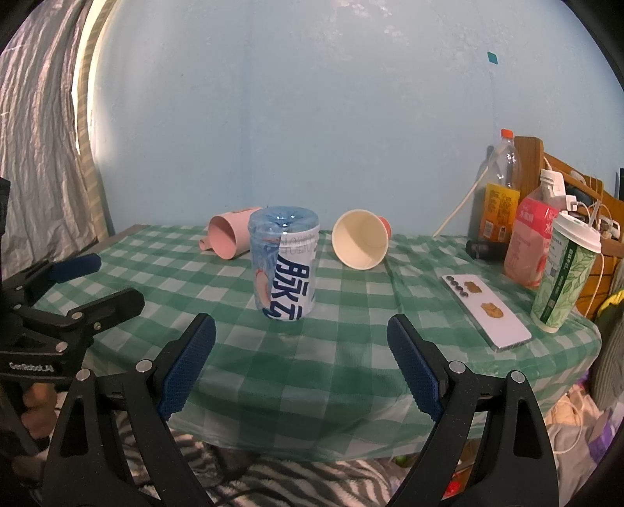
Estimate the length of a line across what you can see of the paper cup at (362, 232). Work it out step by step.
True size: about 8.9 cm
Endpoints: (349, 267), (370, 212)
Size in pixels = sqrt((370 - 349)^2 + (267 - 212)^2) = 59 px
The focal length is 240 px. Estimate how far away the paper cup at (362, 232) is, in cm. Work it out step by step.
Depth = focal length * true size / size in pixels = 240 * 8.9 / 59 = 36.2 cm
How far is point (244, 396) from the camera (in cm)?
16.1
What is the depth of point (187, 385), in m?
0.074
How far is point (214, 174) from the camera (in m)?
0.503
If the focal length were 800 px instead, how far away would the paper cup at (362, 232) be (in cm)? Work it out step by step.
Depth = focal length * true size / size in pixels = 800 * 8.9 / 59 = 120.7 cm
